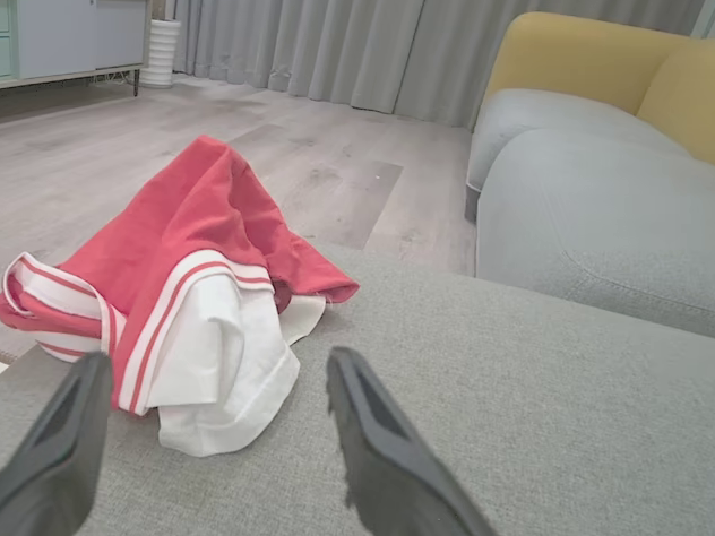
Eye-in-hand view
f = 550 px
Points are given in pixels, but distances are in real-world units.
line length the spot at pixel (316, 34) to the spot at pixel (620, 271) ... 347 cm.
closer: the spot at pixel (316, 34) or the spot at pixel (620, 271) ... The spot at pixel (620, 271).
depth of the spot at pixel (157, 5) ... 323 cm.
